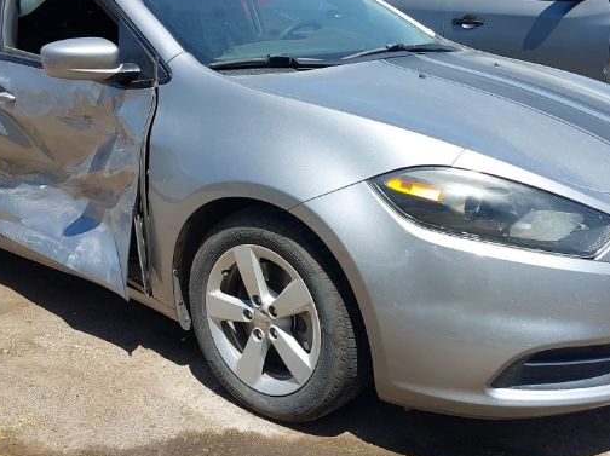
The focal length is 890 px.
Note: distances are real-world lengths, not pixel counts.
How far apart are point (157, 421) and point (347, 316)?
87 centimetres

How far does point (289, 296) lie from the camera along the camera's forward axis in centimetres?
296

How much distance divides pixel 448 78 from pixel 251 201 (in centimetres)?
96

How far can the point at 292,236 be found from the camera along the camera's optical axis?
289cm

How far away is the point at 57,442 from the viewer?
308cm

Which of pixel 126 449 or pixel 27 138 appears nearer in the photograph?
pixel 126 449

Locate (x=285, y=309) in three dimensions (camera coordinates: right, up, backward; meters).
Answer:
(-0.07, -0.27, -2.99)

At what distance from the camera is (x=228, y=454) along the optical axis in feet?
9.84

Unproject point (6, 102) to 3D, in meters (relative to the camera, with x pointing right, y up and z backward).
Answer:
(-1.29, 0.54, -3.80)

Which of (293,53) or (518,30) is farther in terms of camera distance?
(518,30)

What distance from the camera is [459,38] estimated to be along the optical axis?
6.69 metres

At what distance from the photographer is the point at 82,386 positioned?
3.48m

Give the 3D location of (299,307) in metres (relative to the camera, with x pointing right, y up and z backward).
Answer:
(-0.02, -0.26, -2.94)

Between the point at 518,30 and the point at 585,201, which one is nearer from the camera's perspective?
the point at 585,201

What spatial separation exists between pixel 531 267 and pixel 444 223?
282 millimetres

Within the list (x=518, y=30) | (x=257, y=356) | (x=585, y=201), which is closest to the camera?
(x=585, y=201)

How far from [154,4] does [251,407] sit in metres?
1.62

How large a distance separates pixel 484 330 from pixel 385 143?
651mm

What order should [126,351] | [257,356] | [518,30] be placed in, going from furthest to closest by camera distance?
[518,30] → [126,351] → [257,356]

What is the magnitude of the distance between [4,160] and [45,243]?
0.50m

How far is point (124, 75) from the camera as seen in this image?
3.32 m

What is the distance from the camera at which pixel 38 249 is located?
3.77 metres

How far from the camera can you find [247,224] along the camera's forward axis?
3.01 m
